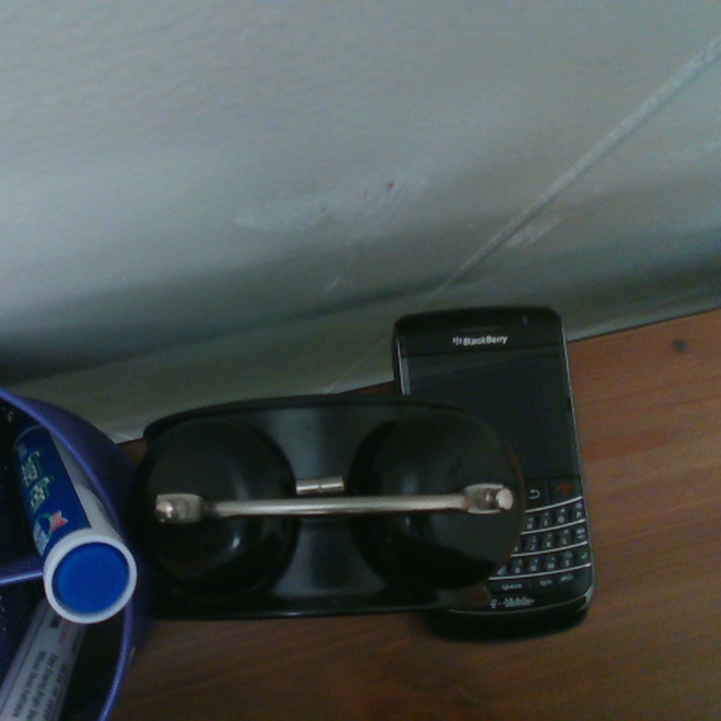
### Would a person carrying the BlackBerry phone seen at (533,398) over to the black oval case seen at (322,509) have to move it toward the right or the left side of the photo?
left

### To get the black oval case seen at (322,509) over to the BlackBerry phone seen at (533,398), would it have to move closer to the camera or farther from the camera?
farther

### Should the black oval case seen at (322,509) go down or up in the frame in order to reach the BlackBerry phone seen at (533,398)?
up

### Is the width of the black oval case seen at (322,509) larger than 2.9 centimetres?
yes

